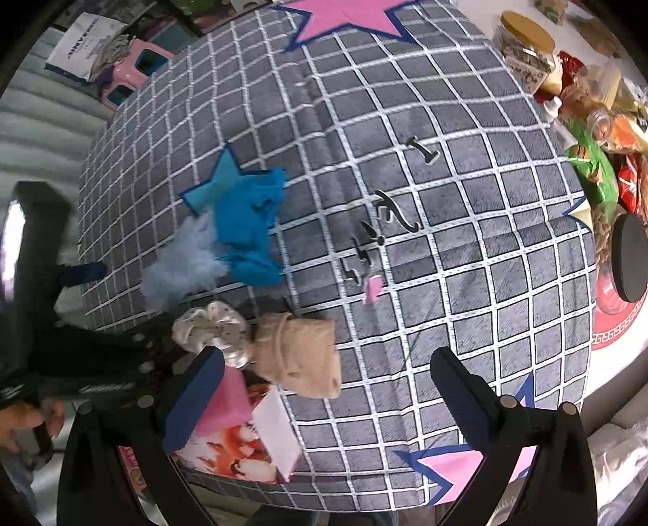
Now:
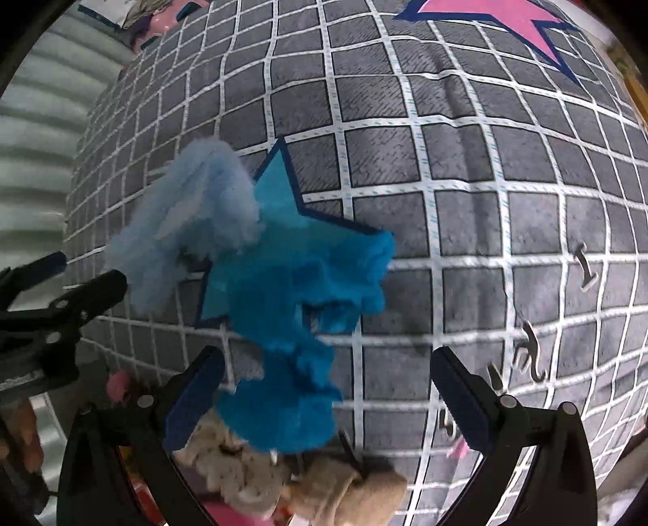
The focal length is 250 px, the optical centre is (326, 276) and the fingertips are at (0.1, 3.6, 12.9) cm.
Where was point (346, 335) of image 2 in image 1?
[272, 228]
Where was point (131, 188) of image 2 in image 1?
[139, 194]
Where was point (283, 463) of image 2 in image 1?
[248, 329]
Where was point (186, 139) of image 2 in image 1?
[174, 156]
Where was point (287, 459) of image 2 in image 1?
[250, 325]
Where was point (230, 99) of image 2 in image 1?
[196, 127]
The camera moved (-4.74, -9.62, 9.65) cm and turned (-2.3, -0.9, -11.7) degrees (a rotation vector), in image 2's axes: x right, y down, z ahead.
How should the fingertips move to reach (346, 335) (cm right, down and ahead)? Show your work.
Match in image 1: (272, 228)
Lens distortion: small
With the camera's turn undone = (272, 228) rotated by (2.3, 0.9, 11.7) degrees = (288, 208)
Shift in y = 208 - 335 = -127 px
Pixels from centre = 208 - 276 = -68 px
Depth = (focal length * move down - pixels from centre * move ahead) / shift = (250 * (-9.62) - (-68) * 9.65) / (-127) = (-2405 - (-656.2)) / (-127) = -1748.8 / (-127) = 13.8 cm
Right of the camera = (x - centre x) * depth / focal length = (346 - 326) * 13.8 / 250 = 1.1 cm
Down from the camera = (y - centre y) * depth / focal length = (335 - 276) * 13.8 / 250 = 3.3 cm
Offset = (right, down, depth) - fingertips = (1.1, 3.3, 13.8) - (0.1, 3.6, 12.9) = (1.0, -0.3, 0.9) cm
Would the fingertips close on that exact spot? maybe
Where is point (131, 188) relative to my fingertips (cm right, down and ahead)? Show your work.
Match in image 1: (139, 194)
Lens distortion: too large to triangulate
Estimated depth ~ 17.3 cm
Right of the camera ~ -18.7 cm
Down from the camera ~ -8.4 cm
Offset = (right, down, depth) - fingertips = (-18.7, -8.4, 17.3) - (0.1, 3.6, 12.9) = (-18.8, -12.0, 4.4) cm
Would the fingertips close on that exact spot? no
